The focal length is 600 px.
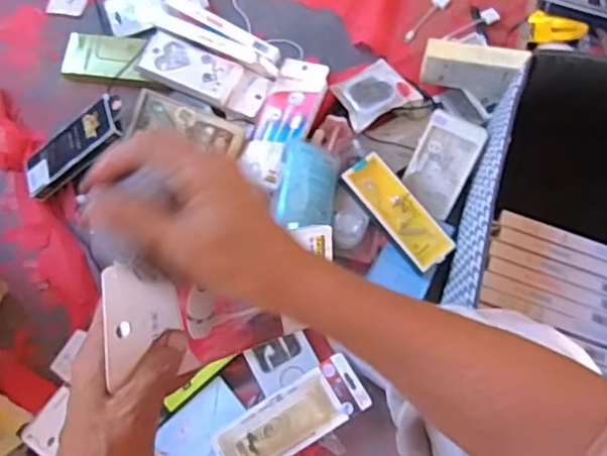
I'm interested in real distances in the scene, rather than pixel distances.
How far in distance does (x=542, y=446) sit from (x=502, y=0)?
902 mm

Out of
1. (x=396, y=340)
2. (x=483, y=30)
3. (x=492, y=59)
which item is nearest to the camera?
(x=396, y=340)

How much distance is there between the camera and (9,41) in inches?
39.70

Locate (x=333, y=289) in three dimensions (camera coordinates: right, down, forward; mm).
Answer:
(16, 32, 320)

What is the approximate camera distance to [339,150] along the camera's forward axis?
917 mm

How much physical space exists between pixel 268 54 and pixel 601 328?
601 millimetres

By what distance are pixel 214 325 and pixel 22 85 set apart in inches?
30.12

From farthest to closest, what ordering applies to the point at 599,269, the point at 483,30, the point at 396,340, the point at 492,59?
the point at 483,30 > the point at 492,59 > the point at 599,269 > the point at 396,340

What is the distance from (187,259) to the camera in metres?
0.312

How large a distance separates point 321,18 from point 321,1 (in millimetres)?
33

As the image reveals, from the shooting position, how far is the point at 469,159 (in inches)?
33.32

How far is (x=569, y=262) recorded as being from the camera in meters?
0.791

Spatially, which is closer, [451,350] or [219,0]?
[451,350]

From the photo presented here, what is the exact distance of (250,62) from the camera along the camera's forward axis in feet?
2.905

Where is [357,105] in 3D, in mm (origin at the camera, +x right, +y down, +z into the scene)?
(81, -184, 907)

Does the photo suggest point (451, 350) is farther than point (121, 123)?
No

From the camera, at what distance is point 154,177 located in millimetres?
311

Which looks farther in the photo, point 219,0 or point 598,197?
point 219,0

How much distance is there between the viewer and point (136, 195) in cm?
30.7

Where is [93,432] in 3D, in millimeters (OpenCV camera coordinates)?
(-110, 107, 316)

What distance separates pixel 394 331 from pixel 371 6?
82.6 centimetres

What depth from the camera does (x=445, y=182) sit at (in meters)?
0.864

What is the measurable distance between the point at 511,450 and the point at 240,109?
687mm
